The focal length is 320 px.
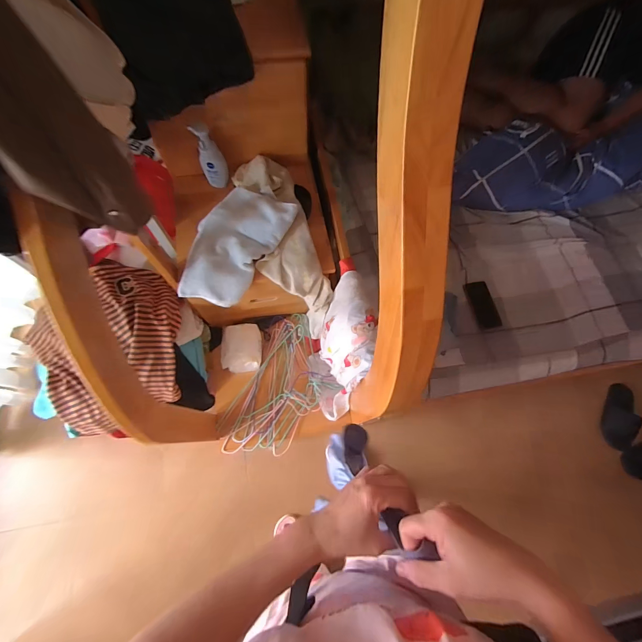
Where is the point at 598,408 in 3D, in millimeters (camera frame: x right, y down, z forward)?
(1130, 358, 1289)

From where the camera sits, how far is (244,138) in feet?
2.663

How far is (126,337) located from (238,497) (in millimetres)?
749

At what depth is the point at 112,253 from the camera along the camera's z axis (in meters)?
0.968

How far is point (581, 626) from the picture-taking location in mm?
251

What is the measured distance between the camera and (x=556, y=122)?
111.3 cm

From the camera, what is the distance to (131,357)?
0.757 metres

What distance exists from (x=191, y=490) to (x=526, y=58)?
2.320 m

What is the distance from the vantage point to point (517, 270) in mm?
1077

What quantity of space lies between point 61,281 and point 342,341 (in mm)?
533

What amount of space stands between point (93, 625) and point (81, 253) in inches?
50.69

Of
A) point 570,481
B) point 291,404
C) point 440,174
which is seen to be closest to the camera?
point 440,174

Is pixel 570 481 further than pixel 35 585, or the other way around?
pixel 570 481

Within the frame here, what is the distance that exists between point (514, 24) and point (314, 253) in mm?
1606

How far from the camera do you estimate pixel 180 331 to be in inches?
33.88

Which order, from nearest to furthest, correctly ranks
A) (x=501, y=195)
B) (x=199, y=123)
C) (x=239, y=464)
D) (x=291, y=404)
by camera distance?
(x=199, y=123) < (x=291, y=404) < (x=501, y=195) < (x=239, y=464)

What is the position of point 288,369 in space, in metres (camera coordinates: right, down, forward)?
(-0.101, 0.149, 0.972)

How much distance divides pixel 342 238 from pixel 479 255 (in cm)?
53.5

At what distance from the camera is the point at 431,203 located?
1.094 ft

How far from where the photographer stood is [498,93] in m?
1.349

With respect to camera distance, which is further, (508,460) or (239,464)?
(508,460)

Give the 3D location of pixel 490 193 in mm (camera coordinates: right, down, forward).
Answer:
(566, -426, 1059)

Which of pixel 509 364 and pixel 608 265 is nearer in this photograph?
pixel 509 364
